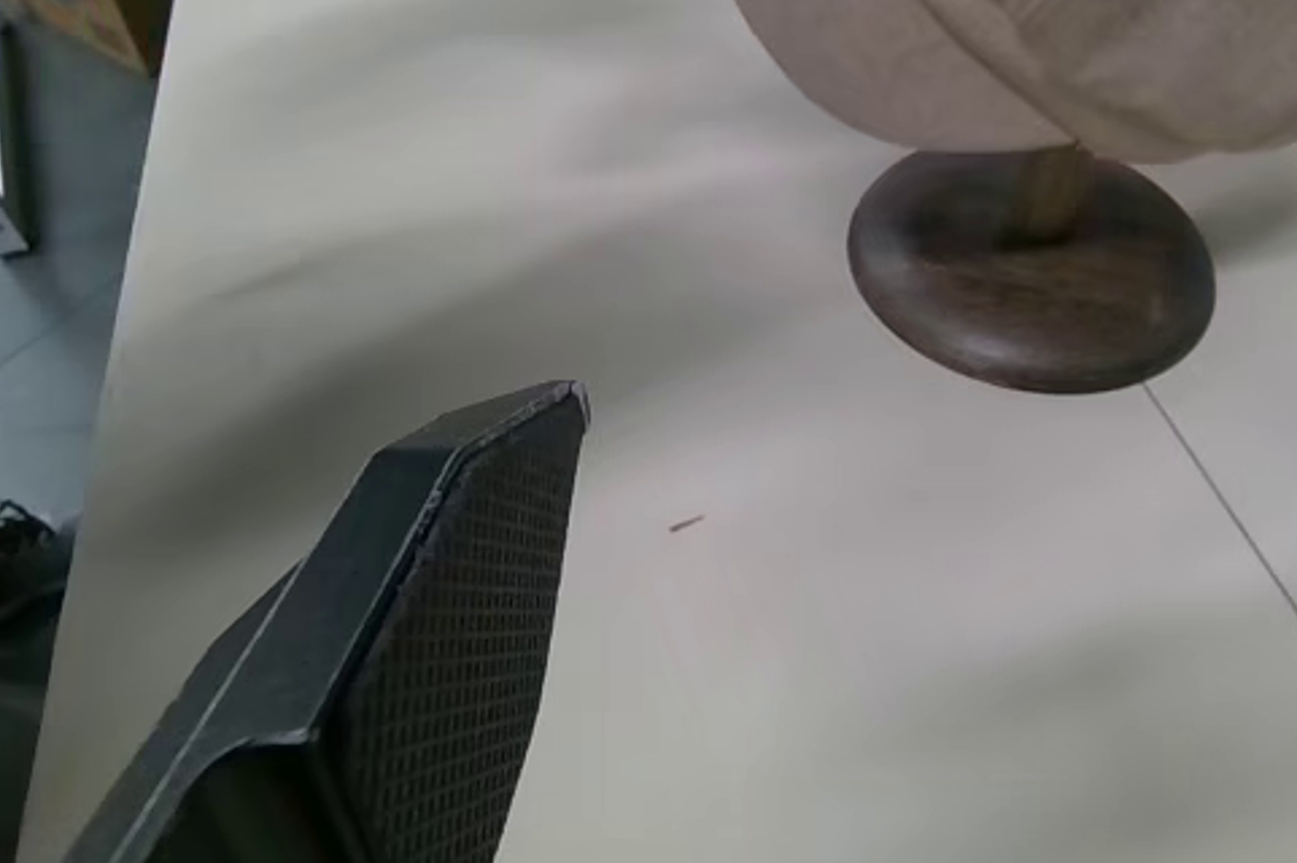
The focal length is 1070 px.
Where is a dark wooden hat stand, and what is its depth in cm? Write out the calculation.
Pixel: (1042, 271)
Opposite edges: (853, 271), (1212, 271)
Span in the image = 1212 − 853 = 359 px
True span ≈ 14.8 cm
Distance = focal length × true span ÷ span in the image = 1070 × 14.8 ÷ 359 = 44.1 cm
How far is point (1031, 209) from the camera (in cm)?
42.4
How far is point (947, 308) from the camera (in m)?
0.41
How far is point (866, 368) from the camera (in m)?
0.40
